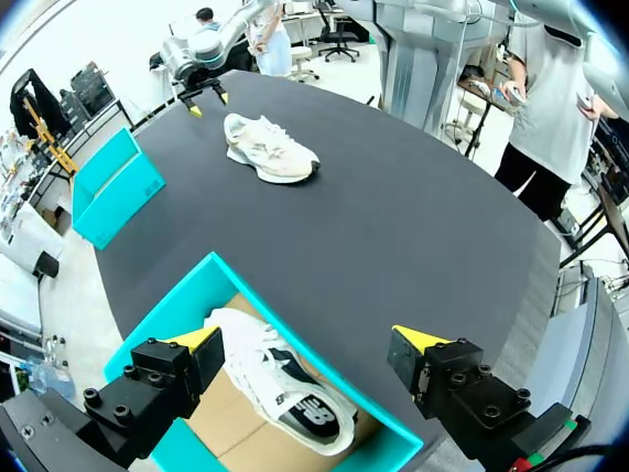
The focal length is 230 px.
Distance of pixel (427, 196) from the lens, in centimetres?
About 49.5 centimetres from the camera.
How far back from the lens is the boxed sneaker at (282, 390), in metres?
0.230 metres, roughly.
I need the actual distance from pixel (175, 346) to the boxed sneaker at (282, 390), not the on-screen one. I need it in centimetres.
Around 21.8 centimetres, point to point.
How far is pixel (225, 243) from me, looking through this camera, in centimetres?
46.7 centimetres or so.
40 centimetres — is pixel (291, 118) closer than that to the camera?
no
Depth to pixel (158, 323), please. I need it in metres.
About 0.273 metres.
